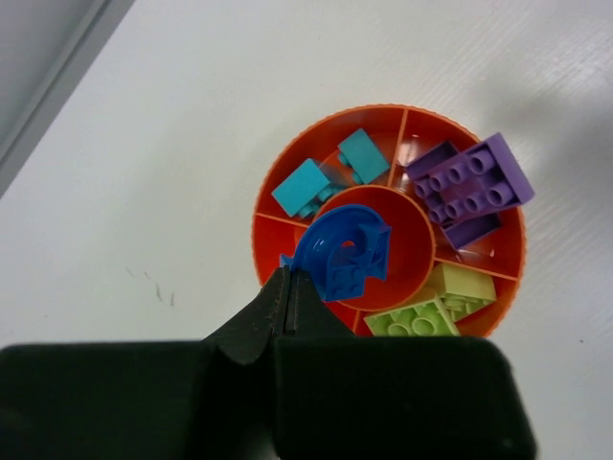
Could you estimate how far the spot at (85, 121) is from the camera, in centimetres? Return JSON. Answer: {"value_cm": 38}
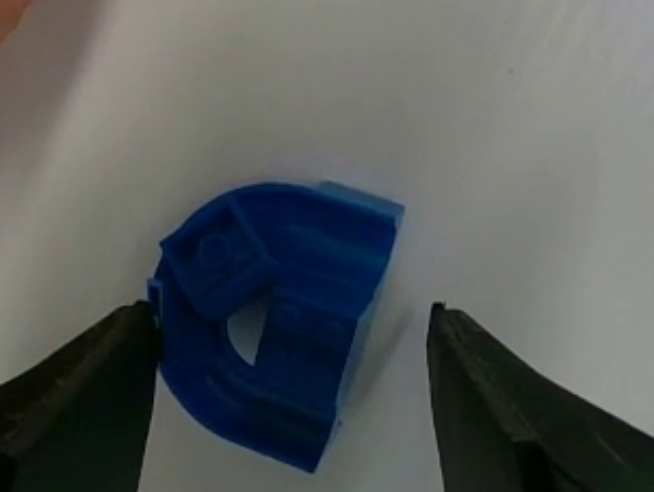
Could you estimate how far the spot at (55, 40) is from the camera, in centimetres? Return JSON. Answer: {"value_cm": 15}
